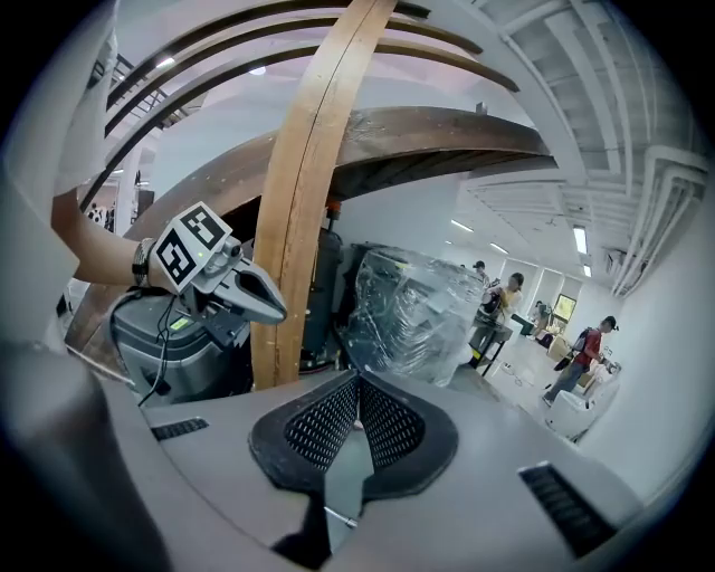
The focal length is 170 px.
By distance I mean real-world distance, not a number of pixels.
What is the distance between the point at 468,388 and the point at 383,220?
79.92 inches

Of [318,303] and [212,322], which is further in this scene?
[318,303]

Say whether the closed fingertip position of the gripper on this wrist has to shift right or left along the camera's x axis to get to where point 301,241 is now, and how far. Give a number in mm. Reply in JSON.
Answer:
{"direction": "left", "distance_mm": 132}

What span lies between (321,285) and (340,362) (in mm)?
650

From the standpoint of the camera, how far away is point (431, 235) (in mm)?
2065

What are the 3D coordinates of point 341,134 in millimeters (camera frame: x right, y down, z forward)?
(-42, -367, 319)

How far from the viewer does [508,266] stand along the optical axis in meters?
4.456

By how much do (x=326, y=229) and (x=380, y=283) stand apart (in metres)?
0.502

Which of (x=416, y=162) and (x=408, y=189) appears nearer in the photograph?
(x=416, y=162)

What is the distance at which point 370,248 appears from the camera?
1.494 m

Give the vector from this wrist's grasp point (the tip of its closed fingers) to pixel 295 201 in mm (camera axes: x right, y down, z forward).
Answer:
(-139, -253, 244)

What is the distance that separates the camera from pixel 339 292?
1.781 meters

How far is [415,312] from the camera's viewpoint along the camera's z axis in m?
0.734

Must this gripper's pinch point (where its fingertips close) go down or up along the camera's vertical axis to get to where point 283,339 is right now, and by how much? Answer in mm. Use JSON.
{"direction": "down", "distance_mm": 95}

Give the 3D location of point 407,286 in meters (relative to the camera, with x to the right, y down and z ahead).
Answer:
(0.208, -0.007, 0.707)

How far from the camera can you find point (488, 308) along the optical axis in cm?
201.6

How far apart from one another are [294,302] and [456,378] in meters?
1.916

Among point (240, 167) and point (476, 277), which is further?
point (476, 277)

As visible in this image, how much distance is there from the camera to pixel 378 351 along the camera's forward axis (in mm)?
860

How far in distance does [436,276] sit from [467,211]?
145.74 inches

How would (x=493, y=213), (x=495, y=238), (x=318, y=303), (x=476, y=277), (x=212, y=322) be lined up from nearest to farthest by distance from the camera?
(x=212, y=322) → (x=476, y=277) → (x=318, y=303) → (x=493, y=213) → (x=495, y=238)

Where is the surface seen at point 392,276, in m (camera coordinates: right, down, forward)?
(0.154, -0.053, 0.754)

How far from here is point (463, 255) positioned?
13.651 ft

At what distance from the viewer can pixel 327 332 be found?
1271mm

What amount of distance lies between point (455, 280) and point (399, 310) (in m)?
0.299

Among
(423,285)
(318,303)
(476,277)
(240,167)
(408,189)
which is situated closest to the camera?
(240,167)

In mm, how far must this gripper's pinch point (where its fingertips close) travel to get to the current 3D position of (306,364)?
1250
